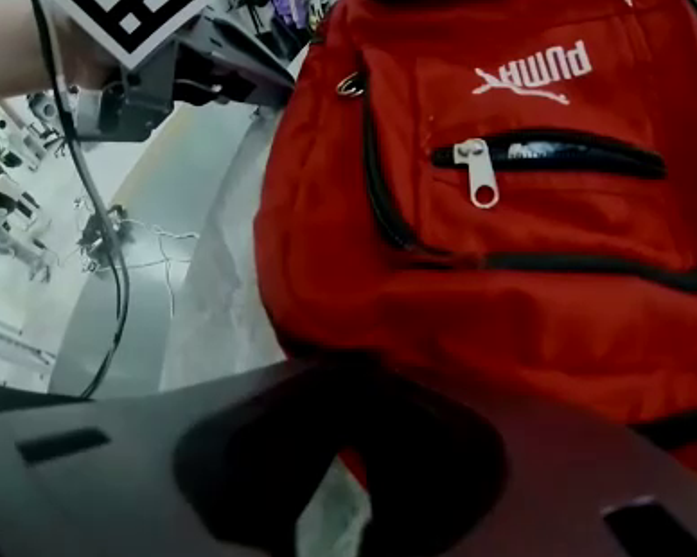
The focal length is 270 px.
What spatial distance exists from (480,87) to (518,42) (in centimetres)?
4.9

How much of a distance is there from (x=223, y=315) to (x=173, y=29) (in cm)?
15.8

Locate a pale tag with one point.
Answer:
(326, 554)

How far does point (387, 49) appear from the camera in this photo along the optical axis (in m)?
0.154

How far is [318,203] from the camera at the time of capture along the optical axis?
0.140m

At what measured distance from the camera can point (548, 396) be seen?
0.081 meters

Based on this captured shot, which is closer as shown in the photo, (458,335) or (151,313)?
(458,335)

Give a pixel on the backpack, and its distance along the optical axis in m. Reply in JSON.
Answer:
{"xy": [554, 211], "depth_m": 0.105}

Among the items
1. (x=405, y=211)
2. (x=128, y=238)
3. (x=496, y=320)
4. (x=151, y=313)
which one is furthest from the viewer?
(x=128, y=238)

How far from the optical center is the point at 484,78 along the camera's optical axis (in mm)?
131

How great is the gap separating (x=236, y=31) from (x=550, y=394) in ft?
0.966

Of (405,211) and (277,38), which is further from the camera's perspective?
(277,38)

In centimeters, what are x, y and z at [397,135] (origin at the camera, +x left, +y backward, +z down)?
(-2.7, -13.0, -7.5)

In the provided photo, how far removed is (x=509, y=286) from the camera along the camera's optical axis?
8.7 centimetres

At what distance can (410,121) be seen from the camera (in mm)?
138

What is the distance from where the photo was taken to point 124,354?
110.3 centimetres

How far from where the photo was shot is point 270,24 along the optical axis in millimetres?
1511

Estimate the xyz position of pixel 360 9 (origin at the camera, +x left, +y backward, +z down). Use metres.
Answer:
(-0.010, -0.154, -0.215)

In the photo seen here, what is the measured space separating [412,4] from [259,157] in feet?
0.535
